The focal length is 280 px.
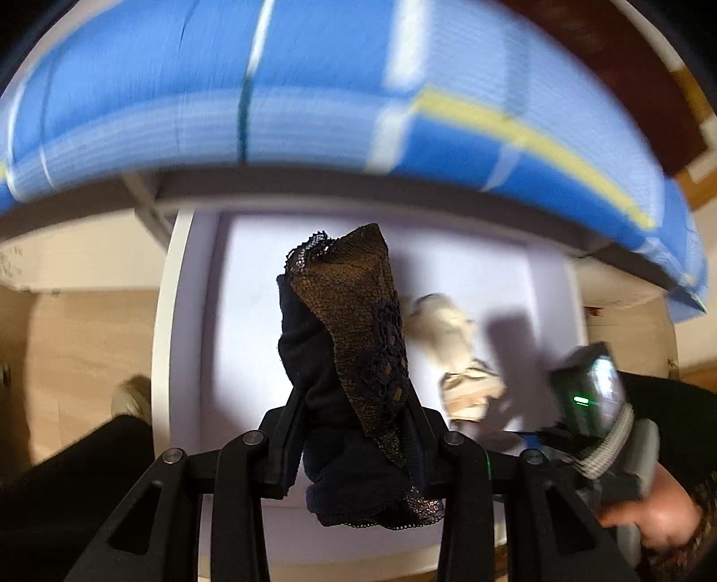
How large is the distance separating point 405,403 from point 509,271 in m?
0.348

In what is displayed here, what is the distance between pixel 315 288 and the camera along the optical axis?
0.092m

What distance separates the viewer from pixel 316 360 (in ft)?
0.314

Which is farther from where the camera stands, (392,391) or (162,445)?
(162,445)

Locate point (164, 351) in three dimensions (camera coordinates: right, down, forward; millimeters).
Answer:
(-157, 35, 189)

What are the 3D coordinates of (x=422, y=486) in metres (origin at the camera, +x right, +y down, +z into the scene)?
(0.019, 0.049, 0.064)

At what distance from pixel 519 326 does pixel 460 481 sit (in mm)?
356

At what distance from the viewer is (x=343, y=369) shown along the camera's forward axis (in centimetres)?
8.9

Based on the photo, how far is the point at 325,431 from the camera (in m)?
0.098

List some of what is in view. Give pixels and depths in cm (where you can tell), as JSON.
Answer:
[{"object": "bed cover", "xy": [314, 81]}, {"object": "lacy cloth", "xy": [353, 357], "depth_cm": 9.0}]

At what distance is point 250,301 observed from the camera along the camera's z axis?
0.968ft

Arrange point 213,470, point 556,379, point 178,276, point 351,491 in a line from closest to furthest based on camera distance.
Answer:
point 213,470 → point 351,491 → point 556,379 → point 178,276

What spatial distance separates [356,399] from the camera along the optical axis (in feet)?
0.295

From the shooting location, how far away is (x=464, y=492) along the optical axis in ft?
0.169

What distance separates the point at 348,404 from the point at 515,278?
36.6 cm

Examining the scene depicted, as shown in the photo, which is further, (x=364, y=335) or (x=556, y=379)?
(x=556, y=379)

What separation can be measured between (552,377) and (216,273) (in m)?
0.335

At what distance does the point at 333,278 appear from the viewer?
0.093m
